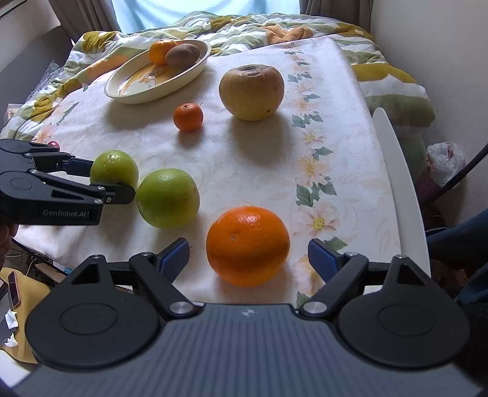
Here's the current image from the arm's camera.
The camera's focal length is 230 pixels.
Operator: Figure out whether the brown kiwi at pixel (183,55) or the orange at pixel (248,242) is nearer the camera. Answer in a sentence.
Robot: For the orange at pixel (248,242) versus the brown kiwi at pixel (183,55), closer to the camera is the orange.
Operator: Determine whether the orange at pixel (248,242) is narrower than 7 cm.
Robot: Yes
